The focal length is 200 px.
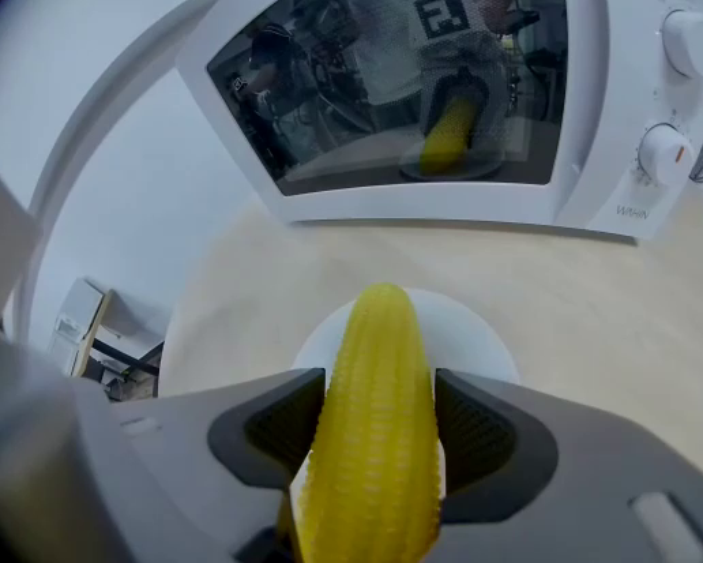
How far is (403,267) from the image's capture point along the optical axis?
181 millimetres

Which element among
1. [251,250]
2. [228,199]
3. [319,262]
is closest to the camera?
[319,262]

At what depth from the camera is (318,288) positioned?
0.211 m

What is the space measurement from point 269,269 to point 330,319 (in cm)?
13.7

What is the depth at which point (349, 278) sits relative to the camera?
0.659 ft

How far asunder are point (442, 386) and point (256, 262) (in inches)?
10.98

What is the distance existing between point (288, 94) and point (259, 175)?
0.367 ft

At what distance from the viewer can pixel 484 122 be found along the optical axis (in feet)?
0.323

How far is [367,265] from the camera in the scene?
0.202 metres

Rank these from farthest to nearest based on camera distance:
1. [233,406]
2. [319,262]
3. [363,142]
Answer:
[319,262], [363,142], [233,406]

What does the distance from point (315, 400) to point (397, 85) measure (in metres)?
0.191

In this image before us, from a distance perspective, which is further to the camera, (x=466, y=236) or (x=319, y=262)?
(x=319, y=262)

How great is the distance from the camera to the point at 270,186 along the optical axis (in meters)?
0.237

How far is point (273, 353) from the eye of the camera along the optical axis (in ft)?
0.613

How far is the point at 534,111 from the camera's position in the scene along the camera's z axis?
7.4 cm

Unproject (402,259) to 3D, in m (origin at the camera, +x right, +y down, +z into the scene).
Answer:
(0.048, -0.020, 0.187)

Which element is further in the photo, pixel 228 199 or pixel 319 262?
pixel 228 199

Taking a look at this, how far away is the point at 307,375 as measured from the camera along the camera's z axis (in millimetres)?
86

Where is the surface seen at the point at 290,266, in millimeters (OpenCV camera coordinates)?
(-73, -18, 247)

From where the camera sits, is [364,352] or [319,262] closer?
[364,352]

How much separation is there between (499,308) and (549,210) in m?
0.094

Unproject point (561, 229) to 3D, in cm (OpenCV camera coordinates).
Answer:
(19.6, -4.8, 13.1)
